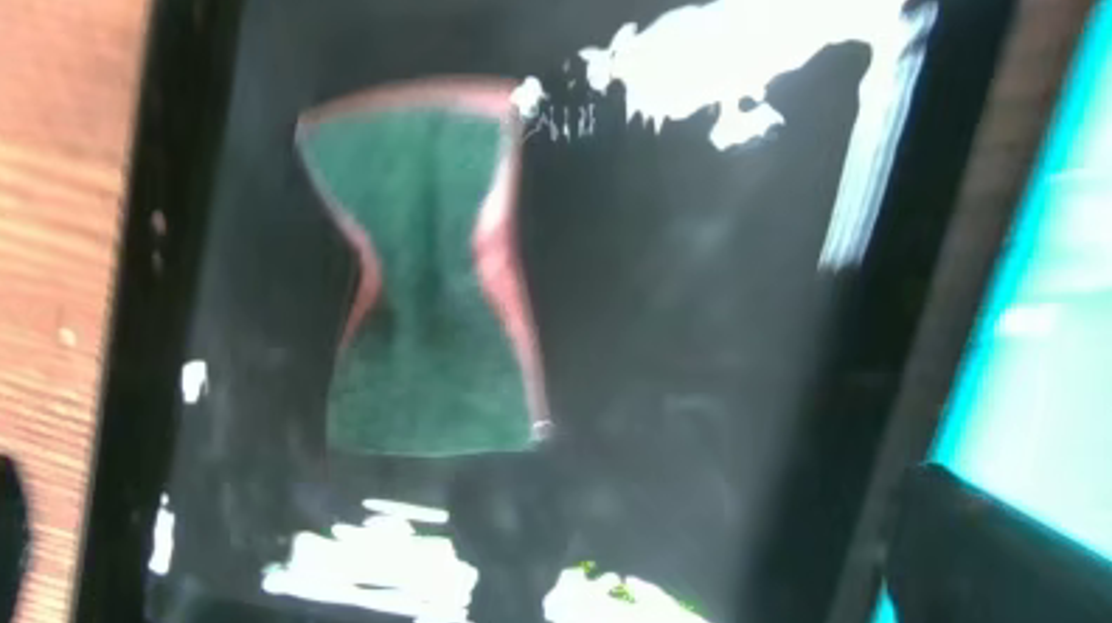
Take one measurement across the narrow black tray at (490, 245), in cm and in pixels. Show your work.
True span ≈ 20.2 cm
Edges: (131, 191), (917, 311)
Span in pixels = √((917 − 131)² + (311 − 191)²) = 795 px
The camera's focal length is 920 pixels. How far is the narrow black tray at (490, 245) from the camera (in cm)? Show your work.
Distance = focal length × true span / span in pixels = 920 × 20.2 / 795 = 23.4 cm
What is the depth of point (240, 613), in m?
0.269
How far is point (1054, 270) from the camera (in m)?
0.236
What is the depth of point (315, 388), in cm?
25.4
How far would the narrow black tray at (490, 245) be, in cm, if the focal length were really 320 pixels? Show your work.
Distance = focal length × true span / span in pixels = 320 × 20.2 / 795 = 8.1 cm
